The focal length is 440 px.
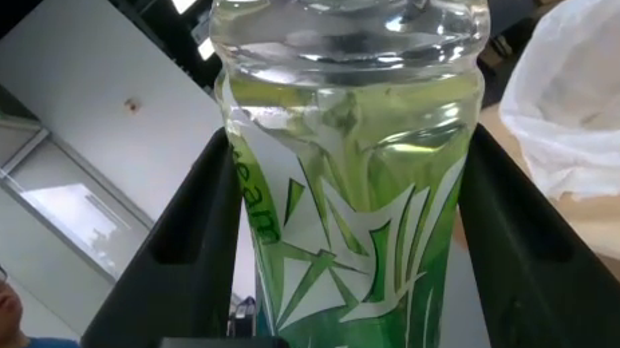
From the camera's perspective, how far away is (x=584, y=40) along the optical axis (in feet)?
1.865

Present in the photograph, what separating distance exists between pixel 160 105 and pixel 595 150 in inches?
130.45

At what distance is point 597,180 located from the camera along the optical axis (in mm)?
440

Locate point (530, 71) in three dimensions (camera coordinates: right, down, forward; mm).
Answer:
(298, -138, 574)

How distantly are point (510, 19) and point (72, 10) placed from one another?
3357 mm

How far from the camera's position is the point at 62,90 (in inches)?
129.82

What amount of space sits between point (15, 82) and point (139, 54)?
927 millimetres

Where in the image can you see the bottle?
[352,162]

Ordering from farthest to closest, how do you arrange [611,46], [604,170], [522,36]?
1. [522,36]
2. [611,46]
3. [604,170]

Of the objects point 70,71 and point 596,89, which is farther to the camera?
point 70,71

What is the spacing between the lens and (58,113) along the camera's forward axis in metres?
3.311

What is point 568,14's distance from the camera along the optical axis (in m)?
0.553

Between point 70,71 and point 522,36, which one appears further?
point 70,71

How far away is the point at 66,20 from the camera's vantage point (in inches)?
127.21

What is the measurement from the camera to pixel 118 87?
3.341m

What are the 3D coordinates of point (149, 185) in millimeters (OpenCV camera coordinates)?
(-1240, 87, 3410)

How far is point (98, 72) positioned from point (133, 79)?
0.264m

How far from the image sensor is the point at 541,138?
20.43 inches
